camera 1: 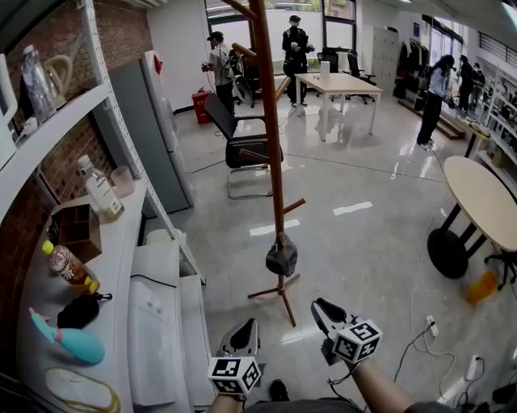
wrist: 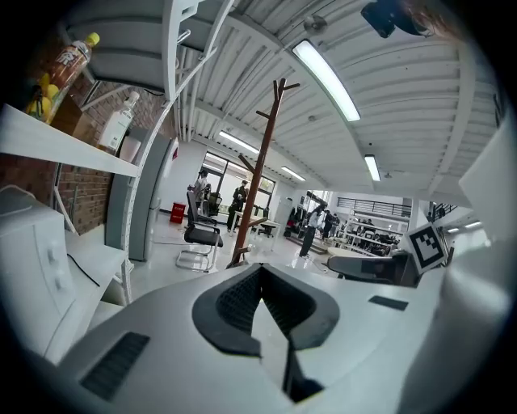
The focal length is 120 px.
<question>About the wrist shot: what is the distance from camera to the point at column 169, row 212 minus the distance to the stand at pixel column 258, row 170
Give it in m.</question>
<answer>3.01 m</answer>
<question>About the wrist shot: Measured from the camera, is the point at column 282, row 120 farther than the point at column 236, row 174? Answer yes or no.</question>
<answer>no</answer>
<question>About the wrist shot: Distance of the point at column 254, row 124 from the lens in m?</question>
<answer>2.65 m</answer>
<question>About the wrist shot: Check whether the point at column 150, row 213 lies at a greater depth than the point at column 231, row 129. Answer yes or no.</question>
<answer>no</answer>
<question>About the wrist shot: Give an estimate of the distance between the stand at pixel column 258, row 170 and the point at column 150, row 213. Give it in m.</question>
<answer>1.34 m</answer>
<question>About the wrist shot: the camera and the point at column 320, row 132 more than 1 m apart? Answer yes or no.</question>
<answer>yes</answer>
